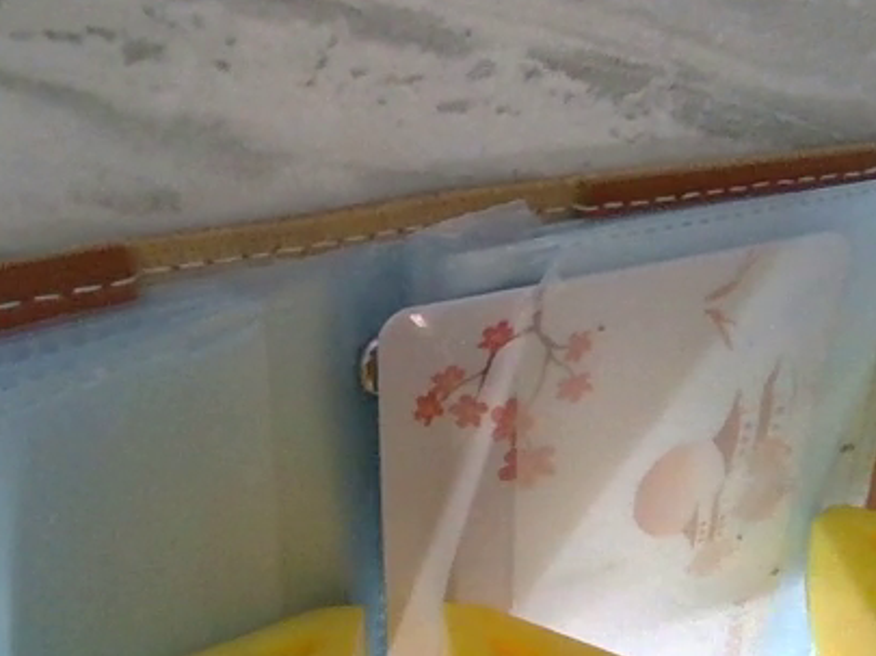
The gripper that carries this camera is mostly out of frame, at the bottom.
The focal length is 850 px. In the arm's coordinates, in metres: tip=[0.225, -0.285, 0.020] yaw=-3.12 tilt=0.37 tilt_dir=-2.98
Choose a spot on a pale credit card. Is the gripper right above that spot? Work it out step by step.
Pale credit card: at (639, 440)
Spot straight below the gripper: (398, 647)
Gap right in the picture ≈ 0.030 m
Gap up in the picture ≈ 0.019 m
Picture right, in the arm's axes = (cos(yaw), sin(yaw)) = (cos(-3.12), sin(-3.12)) = (-1.000, -0.022)
Picture up, in the arm's axes = (-sin(yaw), cos(yaw)) = (0.022, -1.000)
Move = gap right * picture right + gap up * picture up = 0.030 * (-1.000, -0.022) + 0.019 * (0.022, -1.000) = (-0.030, -0.020) m
Goal = tip + move = (0.225, -0.285) + (-0.030, -0.020) = (0.195, -0.305) m
Length of the move = sqrt((-0.030)^2 + (-0.020)^2) = 0.036 m
Lined up (within 0.02 m)? 0.036 >= 0.02, so no
